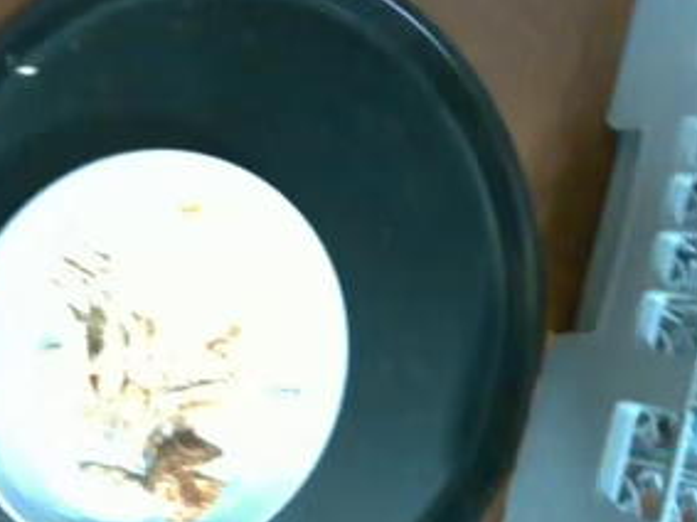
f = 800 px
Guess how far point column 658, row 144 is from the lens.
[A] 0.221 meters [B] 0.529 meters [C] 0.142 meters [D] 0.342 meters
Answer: B
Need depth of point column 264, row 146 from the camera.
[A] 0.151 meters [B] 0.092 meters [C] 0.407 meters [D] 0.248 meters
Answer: C
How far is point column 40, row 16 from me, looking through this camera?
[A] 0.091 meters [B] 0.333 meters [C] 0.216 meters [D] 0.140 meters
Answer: B
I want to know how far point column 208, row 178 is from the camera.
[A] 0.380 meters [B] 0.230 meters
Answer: A
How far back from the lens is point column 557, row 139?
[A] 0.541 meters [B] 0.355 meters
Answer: A
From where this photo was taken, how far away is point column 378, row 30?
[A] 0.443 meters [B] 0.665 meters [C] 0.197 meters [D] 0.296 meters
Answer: A
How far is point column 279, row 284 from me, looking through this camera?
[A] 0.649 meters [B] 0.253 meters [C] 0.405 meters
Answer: C
